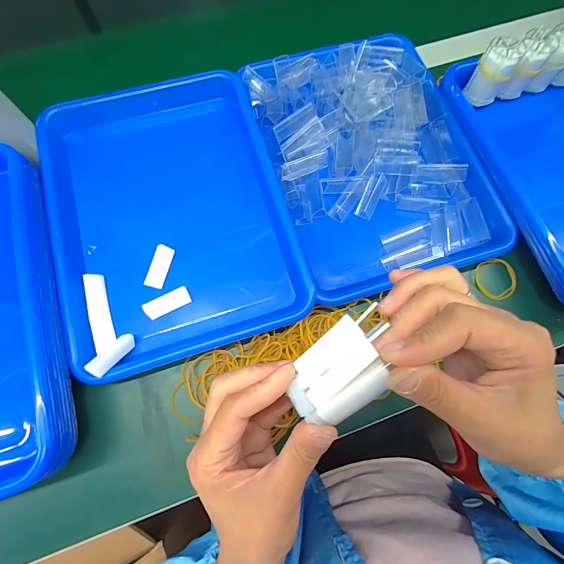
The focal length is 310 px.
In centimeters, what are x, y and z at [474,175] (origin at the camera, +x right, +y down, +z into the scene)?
(22.6, -12.4, 36.8)

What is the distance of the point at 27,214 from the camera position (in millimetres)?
312

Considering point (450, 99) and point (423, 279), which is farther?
point (450, 99)

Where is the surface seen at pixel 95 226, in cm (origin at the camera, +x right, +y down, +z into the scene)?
(-21.8, -6.5, 36.8)

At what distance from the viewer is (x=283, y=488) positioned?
17.5 centimetres

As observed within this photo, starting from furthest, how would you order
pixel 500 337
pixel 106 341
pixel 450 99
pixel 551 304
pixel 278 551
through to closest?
pixel 450 99 → pixel 551 304 → pixel 106 341 → pixel 278 551 → pixel 500 337

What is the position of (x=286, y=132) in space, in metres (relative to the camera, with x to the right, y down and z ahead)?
(0.006, -0.187, 0.393)

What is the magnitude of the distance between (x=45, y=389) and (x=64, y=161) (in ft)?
0.883

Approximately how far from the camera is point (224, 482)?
0.179 metres

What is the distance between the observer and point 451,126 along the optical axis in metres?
0.385

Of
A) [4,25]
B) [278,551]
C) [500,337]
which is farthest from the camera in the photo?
[4,25]

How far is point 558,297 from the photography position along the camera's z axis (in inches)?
13.01

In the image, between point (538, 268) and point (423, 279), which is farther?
point (538, 268)

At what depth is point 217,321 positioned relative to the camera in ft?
1.088

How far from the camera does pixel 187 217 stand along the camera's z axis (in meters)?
0.390

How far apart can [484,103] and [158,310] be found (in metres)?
0.474

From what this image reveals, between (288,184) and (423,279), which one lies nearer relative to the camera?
(423,279)

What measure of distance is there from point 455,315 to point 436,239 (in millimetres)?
238

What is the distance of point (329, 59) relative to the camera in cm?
40.3

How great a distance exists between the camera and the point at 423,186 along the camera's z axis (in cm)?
39.3

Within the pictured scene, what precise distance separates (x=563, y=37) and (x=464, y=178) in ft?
0.639

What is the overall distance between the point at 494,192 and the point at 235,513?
401 millimetres

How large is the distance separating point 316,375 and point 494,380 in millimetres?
92
